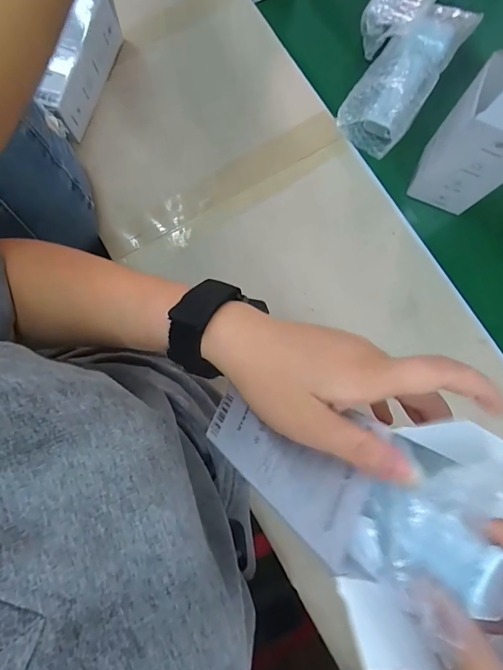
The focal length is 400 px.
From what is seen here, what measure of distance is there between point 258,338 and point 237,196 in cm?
32.7

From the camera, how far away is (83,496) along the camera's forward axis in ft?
0.54

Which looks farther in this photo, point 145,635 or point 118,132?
point 118,132

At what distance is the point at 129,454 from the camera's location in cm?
18.4

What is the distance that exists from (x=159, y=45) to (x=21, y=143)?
10.96 inches

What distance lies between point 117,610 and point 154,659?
23 mm

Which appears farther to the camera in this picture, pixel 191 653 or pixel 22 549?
pixel 191 653

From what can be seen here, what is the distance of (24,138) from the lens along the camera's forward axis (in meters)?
0.34

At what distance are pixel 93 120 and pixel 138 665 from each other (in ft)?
1.79

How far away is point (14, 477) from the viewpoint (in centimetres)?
15.2

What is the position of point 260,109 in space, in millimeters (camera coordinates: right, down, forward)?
(12, -292, 490)

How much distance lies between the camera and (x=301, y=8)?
1.861 feet

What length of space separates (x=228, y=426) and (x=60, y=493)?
0.16 metres

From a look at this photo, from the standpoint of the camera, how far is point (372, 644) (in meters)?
0.19

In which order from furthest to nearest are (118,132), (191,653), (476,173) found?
1. (118,132)
2. (476,173)
3. (191,653)

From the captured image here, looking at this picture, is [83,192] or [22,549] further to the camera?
[83,192]

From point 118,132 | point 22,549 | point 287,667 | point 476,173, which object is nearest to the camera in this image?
point 22,549

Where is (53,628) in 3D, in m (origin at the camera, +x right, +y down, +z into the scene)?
(-0.067, 0.098, 0.149)

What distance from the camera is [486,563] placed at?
0.580 ft

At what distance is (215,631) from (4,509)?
0.10 meters

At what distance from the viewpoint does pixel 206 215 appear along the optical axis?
49.3 cm

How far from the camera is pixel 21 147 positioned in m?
0.35

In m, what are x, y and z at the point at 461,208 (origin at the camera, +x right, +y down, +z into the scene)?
(0.255, -0.155, 0.472)
